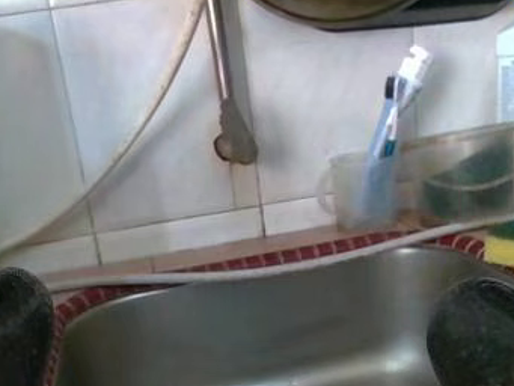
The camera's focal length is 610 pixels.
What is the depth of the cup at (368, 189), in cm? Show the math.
Actual span: about 8.6 cm
Opposite edges: (318, 193), (395, 188)
Span in the image = sqrt((395 - 318)^2 + (193 - 188)^2) = 77 px
Depth = focal length * actual span / span in the image = 610 * 8.6 / 77 = 68.1 cm
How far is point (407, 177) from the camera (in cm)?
63.9
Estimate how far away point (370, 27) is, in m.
0.655
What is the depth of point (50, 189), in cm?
66.2
